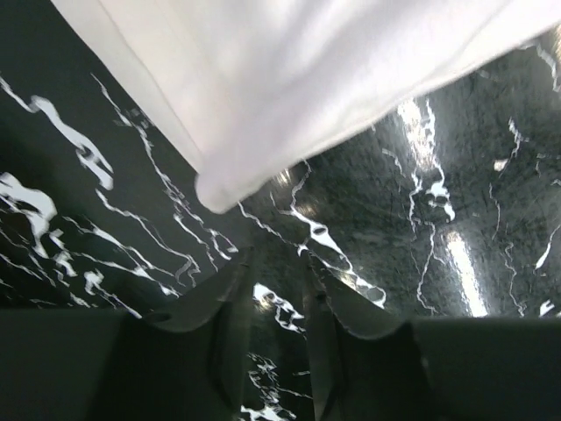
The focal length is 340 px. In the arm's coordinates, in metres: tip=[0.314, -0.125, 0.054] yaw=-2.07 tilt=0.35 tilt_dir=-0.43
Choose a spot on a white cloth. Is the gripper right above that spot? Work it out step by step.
White cloth: at (254, 85)
Spot straight below the gripper: (280, 208)
Error right in the image ≈ -0.013 m
Error up in the image ≈ 0.065 m
Image right, in the arm's axes = (cos(yaw), sin(yaw)) = (cos(-2.07), sin(-2.07)) = (-0.479, -0.878)
Image up, in the arm's axes = (-sin(yaw), cos(yaw)) = (0.878, -0.479)
Move = error right × image right + error up × image up = -0.013 × (-0.479, -0.878) + 0.065 × (0.878, -0.479) = (0.063, -0.020) m
Goal = tip + move = (0.314, -0.125) + (0.063, -0.020) = (0.377, -0.145) m
Distance to move = √(0.063² + (-0.020)²) = 0.066 m
Lined up (within 0.02 m)? 0.066 ≥ 0.02, so no
